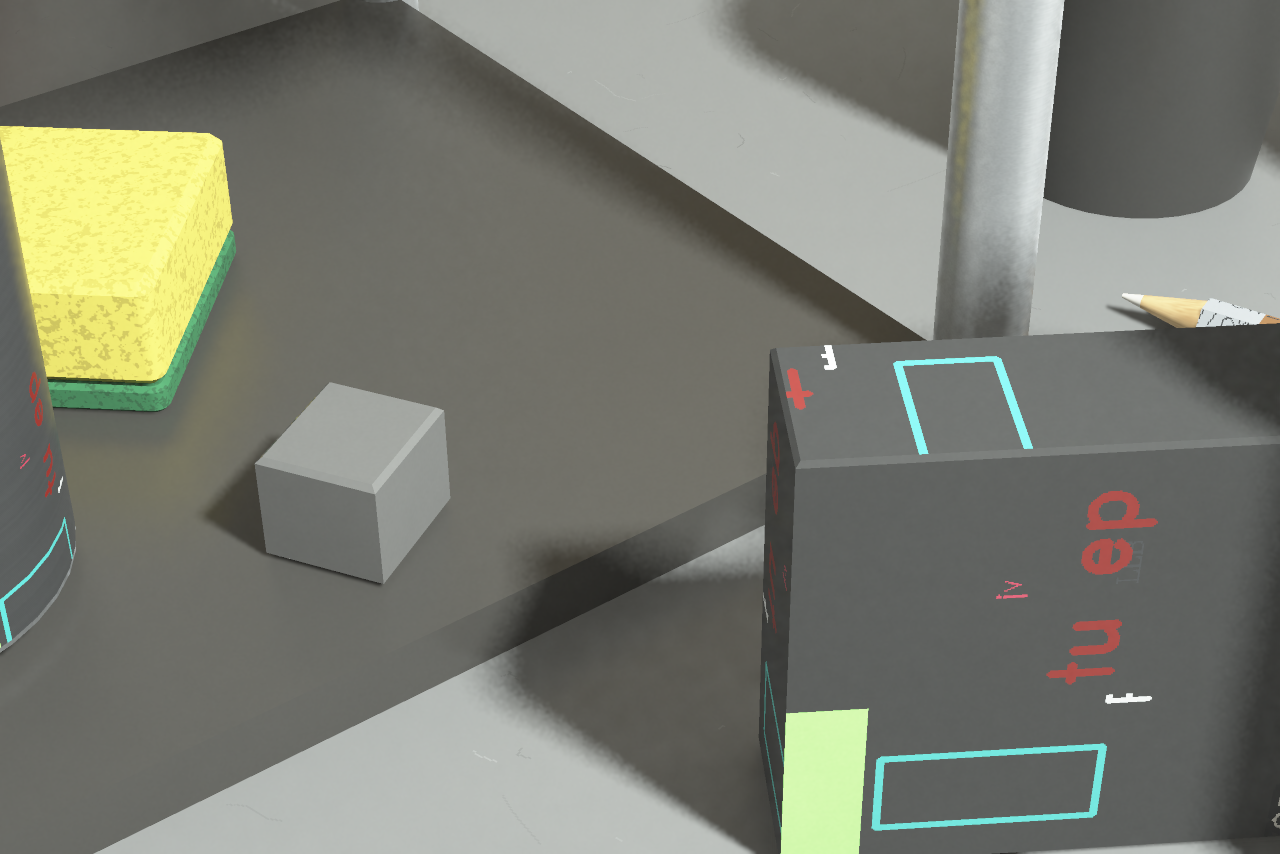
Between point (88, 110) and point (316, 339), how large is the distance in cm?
11.6

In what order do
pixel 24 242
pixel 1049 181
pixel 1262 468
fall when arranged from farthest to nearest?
pixel 1049 181, pixel 24 242, pixel 1262 468

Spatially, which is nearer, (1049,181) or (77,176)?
(77,176)

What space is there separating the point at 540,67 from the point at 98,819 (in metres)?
0.273

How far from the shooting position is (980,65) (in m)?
0.403

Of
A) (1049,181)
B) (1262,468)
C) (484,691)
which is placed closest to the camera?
(1262,468)

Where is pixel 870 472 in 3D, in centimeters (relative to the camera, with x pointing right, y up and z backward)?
(3.1, -0.6, -31.7)

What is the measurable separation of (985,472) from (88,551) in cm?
17.1

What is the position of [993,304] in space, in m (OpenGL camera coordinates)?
(0.066, 0.023, -0.430)

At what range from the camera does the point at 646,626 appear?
408mm

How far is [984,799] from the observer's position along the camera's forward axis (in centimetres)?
35.5

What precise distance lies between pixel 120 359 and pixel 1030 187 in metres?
0.171

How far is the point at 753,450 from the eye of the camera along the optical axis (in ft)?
1.411

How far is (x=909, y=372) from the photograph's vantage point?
0.332m

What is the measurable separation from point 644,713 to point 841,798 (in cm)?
4.9

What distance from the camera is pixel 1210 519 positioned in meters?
0.326

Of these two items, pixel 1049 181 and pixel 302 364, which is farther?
pixel 1049 181

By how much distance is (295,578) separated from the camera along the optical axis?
0.401 meters

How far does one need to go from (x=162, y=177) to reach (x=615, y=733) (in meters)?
0.152

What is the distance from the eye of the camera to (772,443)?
0.342m

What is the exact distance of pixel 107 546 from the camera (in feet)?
1.341

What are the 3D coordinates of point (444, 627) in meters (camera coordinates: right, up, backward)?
(-0.033, -0.034, -0.391)
